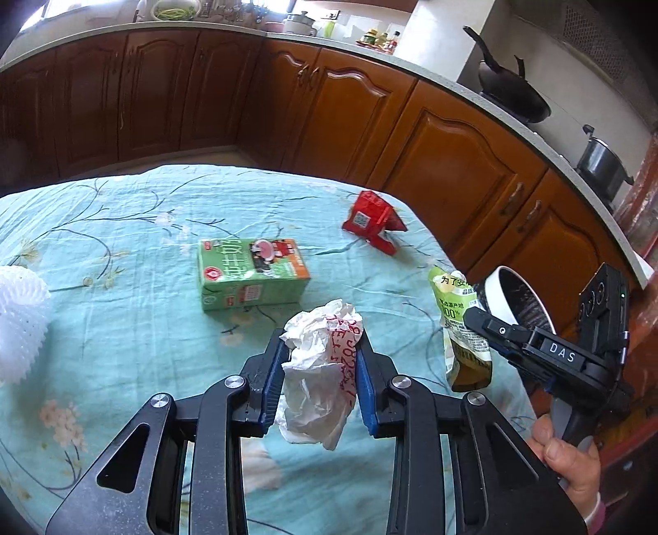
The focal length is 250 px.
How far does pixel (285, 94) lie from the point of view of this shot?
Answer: 93.5 cm
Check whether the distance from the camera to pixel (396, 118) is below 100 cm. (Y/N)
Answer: Y
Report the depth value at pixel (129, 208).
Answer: 21.2 cm
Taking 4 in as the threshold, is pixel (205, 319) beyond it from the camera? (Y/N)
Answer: Y
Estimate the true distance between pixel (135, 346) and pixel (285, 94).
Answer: 115.8 cm
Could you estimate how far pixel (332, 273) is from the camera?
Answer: 25.1 cm
